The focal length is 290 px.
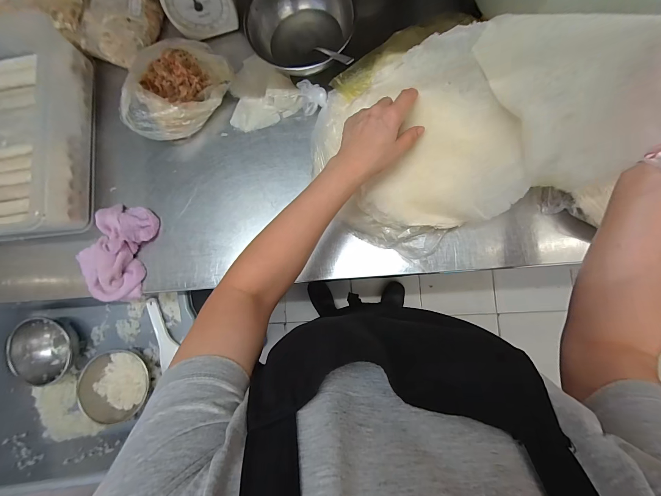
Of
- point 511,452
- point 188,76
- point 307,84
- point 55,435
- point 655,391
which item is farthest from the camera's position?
point 55,435

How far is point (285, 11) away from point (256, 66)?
0.097 m

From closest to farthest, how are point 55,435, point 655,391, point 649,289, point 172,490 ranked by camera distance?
point 172,490 < point 655,391 < point 649,289 < point 55,435

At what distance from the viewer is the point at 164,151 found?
547 mm

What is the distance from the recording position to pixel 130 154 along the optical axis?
0.550m

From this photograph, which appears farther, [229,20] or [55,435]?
[55,435]

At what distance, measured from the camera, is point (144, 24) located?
1.774ft

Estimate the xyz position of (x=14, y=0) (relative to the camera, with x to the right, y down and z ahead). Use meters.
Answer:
(-0.546, -0.427, 0.509)

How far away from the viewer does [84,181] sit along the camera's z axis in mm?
530

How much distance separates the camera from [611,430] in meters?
0.234

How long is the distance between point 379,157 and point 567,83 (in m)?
0.216

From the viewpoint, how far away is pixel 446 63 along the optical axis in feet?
1.234

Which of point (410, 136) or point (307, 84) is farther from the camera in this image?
point (307, 84)

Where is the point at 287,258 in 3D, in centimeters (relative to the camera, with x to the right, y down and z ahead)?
(-4.8, 1.2, 32.9)

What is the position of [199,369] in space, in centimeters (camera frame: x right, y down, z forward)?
(-9.6, 9.0, 21.7)

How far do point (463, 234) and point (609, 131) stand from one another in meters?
0.201

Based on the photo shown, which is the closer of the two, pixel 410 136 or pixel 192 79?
pixel 410 136

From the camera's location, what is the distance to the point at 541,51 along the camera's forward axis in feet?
1.064

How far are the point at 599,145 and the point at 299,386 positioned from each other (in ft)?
1.288

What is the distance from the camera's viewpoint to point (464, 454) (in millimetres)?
173

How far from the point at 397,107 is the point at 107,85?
579 mm

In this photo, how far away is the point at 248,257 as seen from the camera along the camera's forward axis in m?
0.324

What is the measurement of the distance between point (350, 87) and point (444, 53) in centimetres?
13.4
